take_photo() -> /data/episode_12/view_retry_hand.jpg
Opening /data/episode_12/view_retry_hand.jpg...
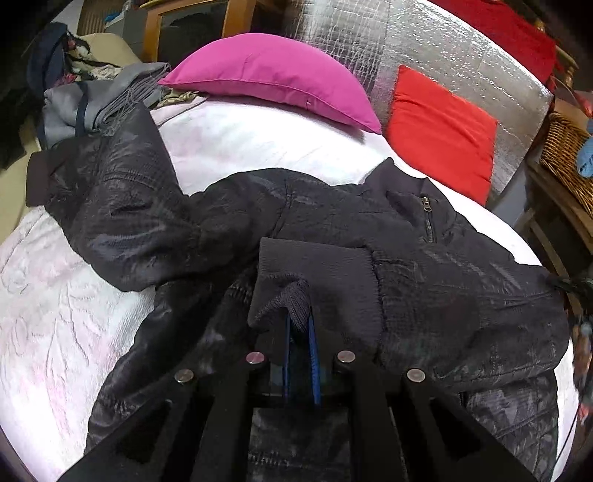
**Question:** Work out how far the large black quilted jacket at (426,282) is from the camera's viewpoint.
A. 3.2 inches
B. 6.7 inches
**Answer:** B

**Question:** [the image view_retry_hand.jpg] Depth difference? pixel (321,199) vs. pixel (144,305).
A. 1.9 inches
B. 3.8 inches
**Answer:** B

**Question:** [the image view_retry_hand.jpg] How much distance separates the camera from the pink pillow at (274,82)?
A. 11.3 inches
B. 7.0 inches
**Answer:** A

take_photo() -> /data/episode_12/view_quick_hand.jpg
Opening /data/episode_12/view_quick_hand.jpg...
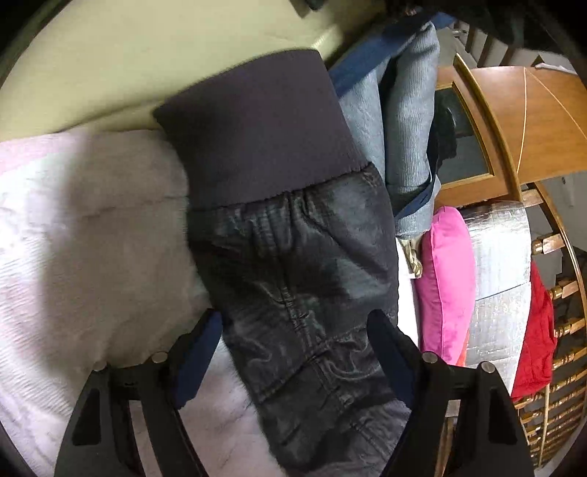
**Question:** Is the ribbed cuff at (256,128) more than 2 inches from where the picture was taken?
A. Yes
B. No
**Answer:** A

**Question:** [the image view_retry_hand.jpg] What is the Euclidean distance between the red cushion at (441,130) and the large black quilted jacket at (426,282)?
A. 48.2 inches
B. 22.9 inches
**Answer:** B

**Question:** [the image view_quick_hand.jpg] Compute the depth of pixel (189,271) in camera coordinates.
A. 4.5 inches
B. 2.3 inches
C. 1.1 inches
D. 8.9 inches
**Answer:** A

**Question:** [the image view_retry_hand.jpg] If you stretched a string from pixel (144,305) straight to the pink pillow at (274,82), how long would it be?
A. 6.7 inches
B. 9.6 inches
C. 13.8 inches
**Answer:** C

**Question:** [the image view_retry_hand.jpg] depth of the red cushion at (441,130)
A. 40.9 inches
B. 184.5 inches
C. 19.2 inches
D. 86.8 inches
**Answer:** C

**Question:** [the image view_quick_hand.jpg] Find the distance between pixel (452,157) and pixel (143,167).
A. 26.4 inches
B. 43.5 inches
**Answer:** A

